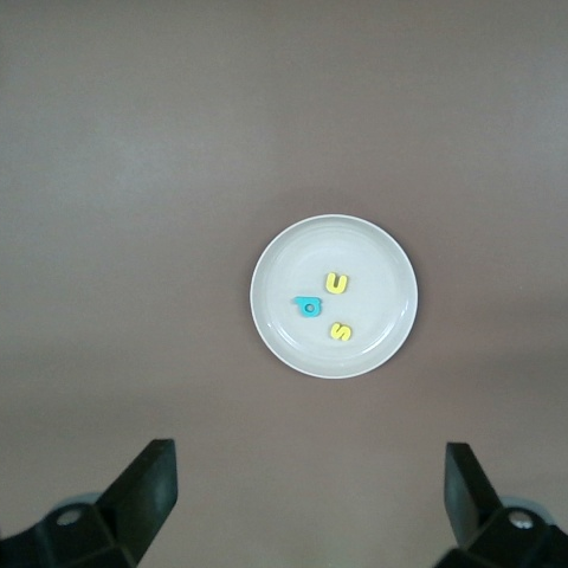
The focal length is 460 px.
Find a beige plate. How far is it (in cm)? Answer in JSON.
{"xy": [281, 337], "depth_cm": 56.6}
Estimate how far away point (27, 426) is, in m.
0.603
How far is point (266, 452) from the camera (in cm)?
60.2
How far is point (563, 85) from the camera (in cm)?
52.4
